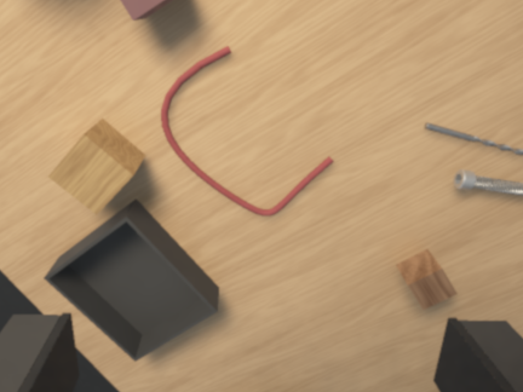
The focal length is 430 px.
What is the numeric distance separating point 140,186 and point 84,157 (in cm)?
5.3

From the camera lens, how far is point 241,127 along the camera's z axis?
0.267 metres

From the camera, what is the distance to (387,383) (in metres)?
0.361

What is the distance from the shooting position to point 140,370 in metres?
0.348

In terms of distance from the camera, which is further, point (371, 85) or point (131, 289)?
point (131, 289)

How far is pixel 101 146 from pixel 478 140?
0.225 meters

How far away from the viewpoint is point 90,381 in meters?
1.253

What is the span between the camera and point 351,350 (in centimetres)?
34.5

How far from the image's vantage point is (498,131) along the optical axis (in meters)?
0.276

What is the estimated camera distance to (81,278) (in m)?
0.304

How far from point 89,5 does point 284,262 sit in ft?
0.678

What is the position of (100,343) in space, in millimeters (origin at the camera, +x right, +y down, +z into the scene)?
(-129, 117, 334)

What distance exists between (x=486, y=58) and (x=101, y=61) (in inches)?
8.75

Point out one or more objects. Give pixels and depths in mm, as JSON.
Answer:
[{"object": "tray", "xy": [134, 282], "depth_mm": 308}, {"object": "bolt", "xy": [492, 184], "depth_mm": 280}, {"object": "block", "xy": [97, 166], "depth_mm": 236}]

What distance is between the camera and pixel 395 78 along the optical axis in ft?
0.850

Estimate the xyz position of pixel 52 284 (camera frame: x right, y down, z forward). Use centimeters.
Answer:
(-14.0, 5.9, 27.8)
